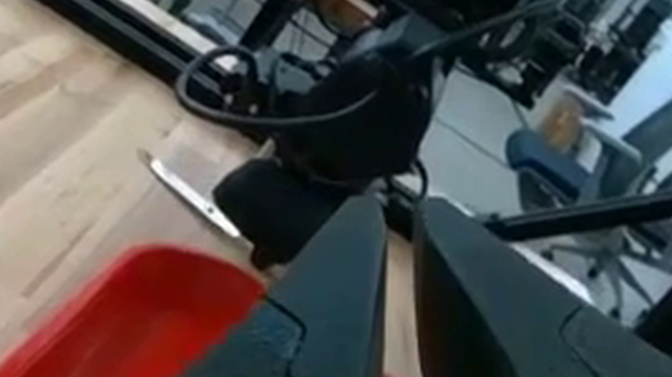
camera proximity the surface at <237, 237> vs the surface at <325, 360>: the surface at <325, 360>
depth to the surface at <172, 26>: 0.843 m
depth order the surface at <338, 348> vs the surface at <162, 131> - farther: the surface at <162, 131>
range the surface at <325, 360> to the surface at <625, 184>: 3.013 m
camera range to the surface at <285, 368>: 0.065 m
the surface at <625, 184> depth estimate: 2.899 m
